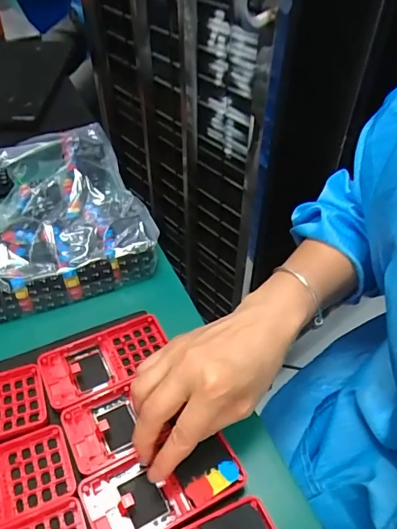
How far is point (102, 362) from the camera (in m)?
0.402
